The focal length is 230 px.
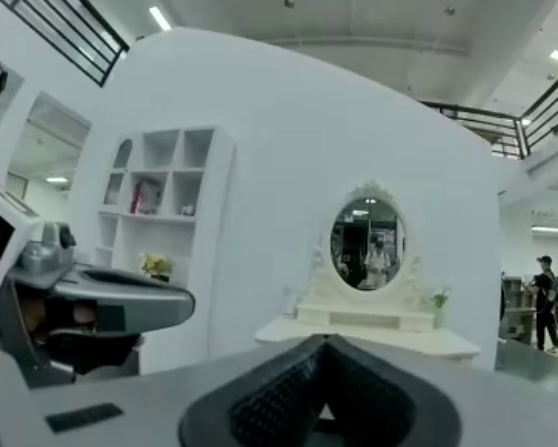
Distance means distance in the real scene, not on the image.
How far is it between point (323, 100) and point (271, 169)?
66.0cm

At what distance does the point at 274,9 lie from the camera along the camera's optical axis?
385.5cm

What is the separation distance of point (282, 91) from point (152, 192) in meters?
1.25

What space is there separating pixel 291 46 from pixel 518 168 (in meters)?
5.29

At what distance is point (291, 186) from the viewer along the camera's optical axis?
4.909 feet

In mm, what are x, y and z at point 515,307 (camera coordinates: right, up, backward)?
(4433, -1694, -2846)

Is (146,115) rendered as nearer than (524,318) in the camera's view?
Yes

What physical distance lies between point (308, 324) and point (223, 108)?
168.2 centimetres

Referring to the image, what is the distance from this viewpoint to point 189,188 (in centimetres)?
160.3

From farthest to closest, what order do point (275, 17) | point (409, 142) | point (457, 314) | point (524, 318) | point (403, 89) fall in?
point (403, 89), point (275, 17), point (524, 318), point (409, 142), point (457, 314)

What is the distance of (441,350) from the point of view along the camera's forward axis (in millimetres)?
724

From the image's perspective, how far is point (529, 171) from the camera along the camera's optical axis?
216.4 cm

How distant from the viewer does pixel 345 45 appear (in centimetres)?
430.8

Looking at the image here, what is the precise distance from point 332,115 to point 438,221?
1.03 m

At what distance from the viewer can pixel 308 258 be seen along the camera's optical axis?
4.530ft

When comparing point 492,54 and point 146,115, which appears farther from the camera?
point 492,54

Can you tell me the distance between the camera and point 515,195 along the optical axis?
2.54 m

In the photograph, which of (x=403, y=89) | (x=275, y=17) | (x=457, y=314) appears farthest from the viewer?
(x=403, y=89)

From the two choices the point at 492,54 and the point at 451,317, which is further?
the point at 492,54

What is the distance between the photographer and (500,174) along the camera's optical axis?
8.140 ft

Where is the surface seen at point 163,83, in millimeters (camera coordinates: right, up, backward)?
(-1145, 1308, -1968)

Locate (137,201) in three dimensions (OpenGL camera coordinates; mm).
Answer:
(-1043, 153, -1625)

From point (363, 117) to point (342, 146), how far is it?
0.29 metres
